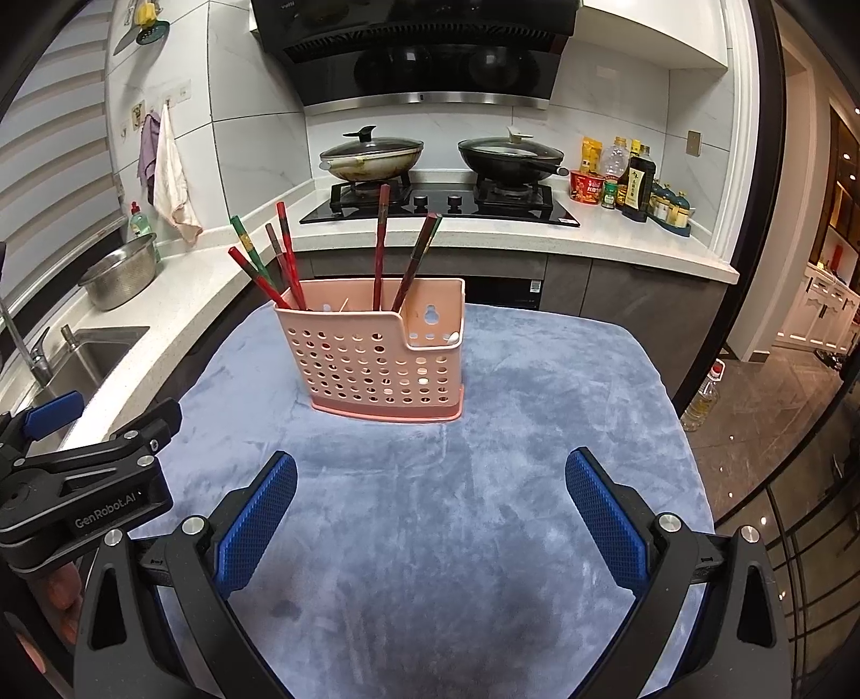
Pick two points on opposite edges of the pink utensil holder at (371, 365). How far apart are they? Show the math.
Physical size ≈ 15.7 cm
Edge pixels: (369, 278), (369, 419)
Apparent size = 419 - 278 = 141 px
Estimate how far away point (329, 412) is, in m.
0.38
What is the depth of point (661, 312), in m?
0.79
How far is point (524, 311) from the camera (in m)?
0.54
